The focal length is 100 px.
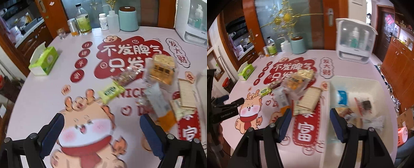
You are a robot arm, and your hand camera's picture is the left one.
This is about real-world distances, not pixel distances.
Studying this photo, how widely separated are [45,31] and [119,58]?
1.607 meters

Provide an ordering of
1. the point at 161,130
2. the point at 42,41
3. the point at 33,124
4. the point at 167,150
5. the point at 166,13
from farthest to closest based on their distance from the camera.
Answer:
1. the point at 42,41
2. the point at 166,13
3. the point at 33,124
4. the point at 161,130
5. the point at 167,150

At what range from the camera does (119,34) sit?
50.6 cm

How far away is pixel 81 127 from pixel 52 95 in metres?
0.166

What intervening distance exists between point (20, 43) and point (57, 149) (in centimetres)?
132.3

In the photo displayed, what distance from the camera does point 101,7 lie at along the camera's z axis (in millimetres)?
509

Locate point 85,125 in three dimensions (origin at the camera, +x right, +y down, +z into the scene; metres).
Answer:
(-0.048, 0.113, 0.264)

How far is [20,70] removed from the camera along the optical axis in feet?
3.214

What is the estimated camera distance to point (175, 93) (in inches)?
10.65

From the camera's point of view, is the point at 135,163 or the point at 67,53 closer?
the point at 135,163

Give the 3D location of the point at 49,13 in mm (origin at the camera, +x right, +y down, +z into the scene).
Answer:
(-366, -489, 522)

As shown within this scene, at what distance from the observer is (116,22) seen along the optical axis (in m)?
0.484

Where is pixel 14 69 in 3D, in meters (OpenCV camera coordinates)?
(-1.154, -0.195, 0.978)

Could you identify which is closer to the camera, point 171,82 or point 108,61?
point 171,82

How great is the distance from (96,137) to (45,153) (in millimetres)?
202

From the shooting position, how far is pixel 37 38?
1.232 m

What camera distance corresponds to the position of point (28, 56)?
3.587ft

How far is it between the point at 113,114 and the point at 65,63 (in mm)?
308

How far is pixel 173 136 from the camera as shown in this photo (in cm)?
6.5

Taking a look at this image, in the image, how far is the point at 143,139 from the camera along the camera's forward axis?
0.719 feet

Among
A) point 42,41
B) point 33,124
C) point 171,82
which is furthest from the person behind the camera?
point 42,41

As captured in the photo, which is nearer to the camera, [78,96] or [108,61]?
[78,96]

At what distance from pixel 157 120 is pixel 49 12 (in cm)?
82.8
